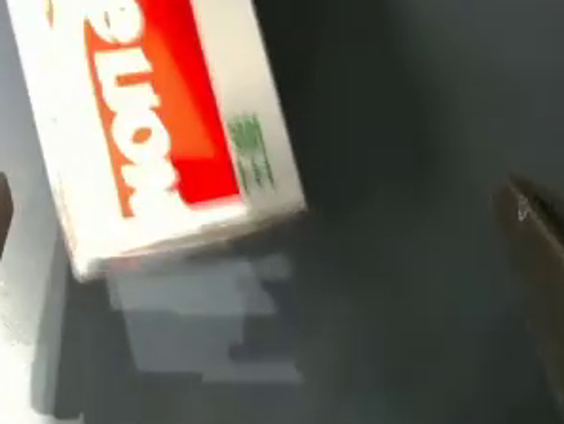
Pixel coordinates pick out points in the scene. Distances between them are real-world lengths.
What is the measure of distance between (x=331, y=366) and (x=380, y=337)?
0.017 m

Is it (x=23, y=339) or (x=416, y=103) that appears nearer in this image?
(x=23, y=339)

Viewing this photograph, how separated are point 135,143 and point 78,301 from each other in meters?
0.063

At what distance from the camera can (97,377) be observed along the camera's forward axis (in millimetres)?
158

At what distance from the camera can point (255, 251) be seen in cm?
17.7

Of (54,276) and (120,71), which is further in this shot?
(54,276)

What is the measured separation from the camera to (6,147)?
6.39 inches

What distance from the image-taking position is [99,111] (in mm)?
115

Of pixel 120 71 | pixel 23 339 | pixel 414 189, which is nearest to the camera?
pixel 120 71

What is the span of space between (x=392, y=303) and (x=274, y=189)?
0.262 feet

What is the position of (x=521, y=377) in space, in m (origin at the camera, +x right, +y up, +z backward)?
(0.072, -0.050, -0.202)

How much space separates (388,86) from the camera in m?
0.200

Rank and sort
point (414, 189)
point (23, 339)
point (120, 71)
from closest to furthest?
point (120, 71) < point (23, 339) < point (414, 189)

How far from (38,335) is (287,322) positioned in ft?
0.222

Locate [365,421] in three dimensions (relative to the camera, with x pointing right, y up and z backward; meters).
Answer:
(0.023, -0.059, -0.181)

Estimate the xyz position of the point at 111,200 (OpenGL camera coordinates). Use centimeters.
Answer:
(-3.2, 0.2, -11.3)

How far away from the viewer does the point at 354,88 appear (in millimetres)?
197

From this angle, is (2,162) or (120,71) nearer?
(120,71)

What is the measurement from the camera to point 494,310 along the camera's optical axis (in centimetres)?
20.1

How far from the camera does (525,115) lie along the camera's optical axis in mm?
215

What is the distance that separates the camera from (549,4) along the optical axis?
22.4 centimetres

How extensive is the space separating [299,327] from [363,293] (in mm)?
22
